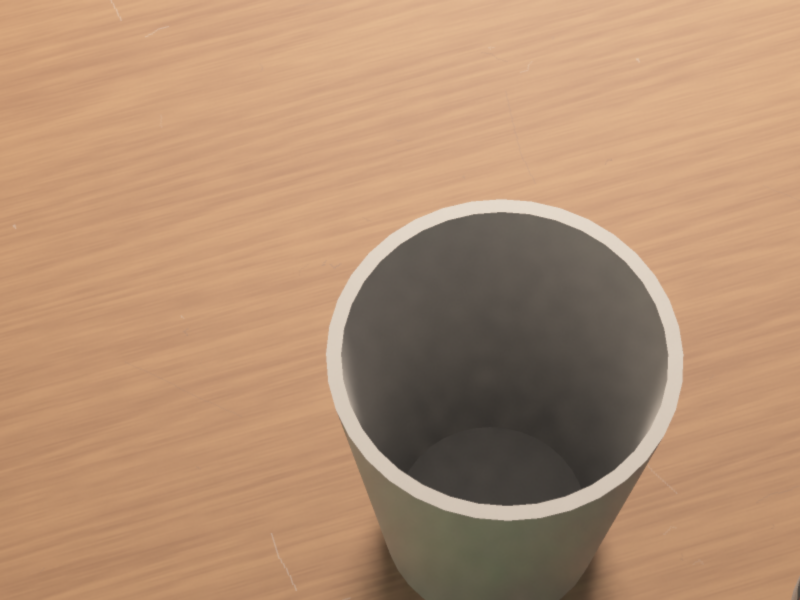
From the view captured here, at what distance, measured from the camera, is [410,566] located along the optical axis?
1.680 ft

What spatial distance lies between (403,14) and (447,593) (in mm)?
169

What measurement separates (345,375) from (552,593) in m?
0.09

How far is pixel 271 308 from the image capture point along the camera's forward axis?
568 millimetres

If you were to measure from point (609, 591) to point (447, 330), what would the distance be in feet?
0.25

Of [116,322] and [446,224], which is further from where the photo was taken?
[116,322]

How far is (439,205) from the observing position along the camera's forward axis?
1.907 ft

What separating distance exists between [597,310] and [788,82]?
0.438ft

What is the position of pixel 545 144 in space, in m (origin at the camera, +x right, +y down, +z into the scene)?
(0.037, -0.040, 0.590)

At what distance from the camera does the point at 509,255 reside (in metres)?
0.49

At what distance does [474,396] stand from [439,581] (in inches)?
1.98

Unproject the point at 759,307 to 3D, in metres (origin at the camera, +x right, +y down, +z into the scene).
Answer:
(0.088, 0.002, 0.568)

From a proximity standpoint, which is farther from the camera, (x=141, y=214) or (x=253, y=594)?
(x=141, y=214)

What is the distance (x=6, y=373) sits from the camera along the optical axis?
0.56m

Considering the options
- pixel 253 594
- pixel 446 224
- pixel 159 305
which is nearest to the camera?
pixel 446 224

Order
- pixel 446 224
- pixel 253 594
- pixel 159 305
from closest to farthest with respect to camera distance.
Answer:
pixel 446 224 < pixel 253 594 < pixel 159 305

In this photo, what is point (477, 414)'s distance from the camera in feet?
1.78

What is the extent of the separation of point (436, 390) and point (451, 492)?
28mm

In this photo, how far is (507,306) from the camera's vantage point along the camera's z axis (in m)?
0.51

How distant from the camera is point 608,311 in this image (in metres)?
0.49

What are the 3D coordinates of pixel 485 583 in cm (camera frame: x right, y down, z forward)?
(1.8, 6.1, 49.7)

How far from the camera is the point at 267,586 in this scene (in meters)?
0.54
